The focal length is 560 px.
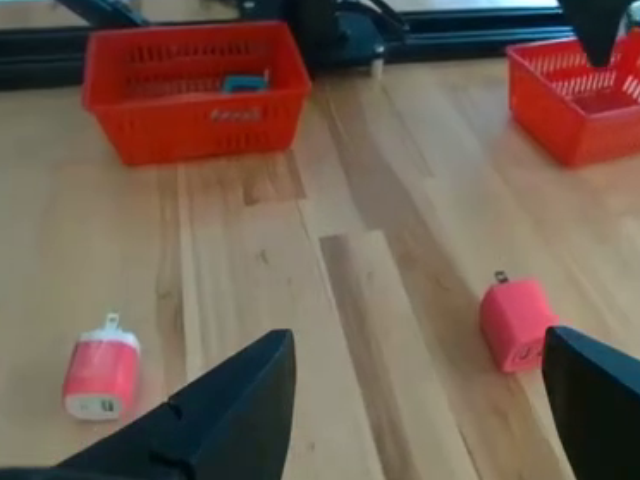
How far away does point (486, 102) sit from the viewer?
1.643 feet

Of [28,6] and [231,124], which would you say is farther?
[28,6]

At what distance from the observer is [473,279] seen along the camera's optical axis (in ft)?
1.157

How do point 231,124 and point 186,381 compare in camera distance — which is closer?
point 186,381

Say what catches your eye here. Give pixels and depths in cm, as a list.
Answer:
- pink charger [516, 322]: 28.8 cm

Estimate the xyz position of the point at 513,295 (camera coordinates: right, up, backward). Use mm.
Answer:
(108, -30, -300)

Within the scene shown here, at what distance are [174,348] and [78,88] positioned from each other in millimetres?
292

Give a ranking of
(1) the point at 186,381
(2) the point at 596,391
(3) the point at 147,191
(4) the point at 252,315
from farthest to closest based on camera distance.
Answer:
(3) the point at 147,191 > (4) the point at 252,315 > (1) the point at 186,381 > (2) the point at 596,391

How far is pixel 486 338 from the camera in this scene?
0.318 m

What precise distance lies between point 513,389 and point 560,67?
0.324 metres

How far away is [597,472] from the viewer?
0.081 metres

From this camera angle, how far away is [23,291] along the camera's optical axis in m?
0.345

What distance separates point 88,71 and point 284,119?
14.0 centimetres

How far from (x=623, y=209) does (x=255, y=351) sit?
1.286 ft

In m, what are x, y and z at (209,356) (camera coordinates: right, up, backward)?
(-0.060, -0.064, -0.313)

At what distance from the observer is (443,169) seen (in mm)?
431

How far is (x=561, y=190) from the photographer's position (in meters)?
0.416

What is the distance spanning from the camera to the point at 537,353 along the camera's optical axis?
29.2 cm
